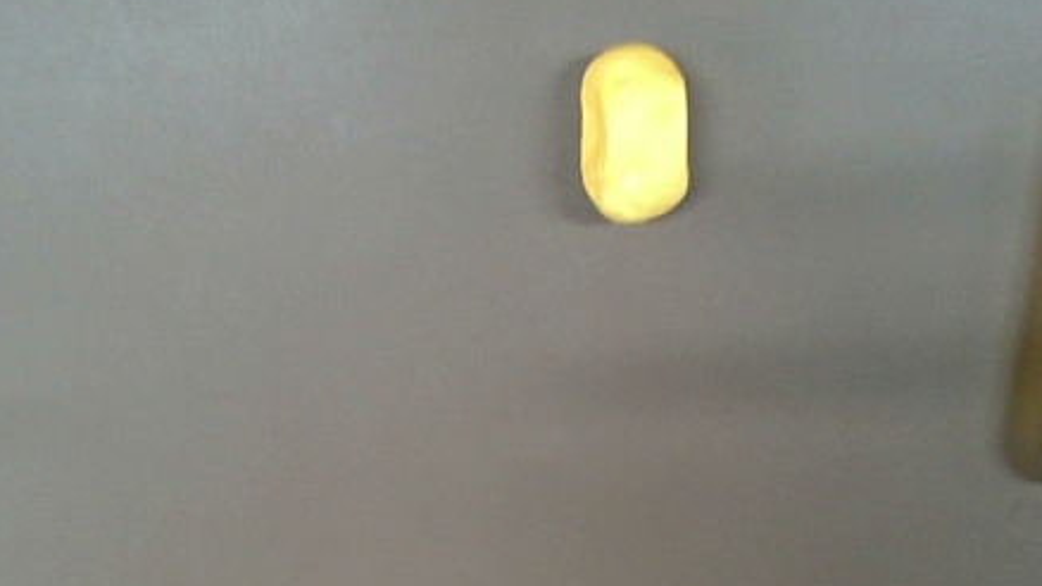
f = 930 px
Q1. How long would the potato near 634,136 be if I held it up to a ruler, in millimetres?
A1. I'd put the potato near 634,136 at 89 millimetres.

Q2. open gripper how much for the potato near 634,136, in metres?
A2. I'd put it at 0.055 metres.

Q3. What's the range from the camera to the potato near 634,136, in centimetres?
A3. The depth is 46.5 centimetres.

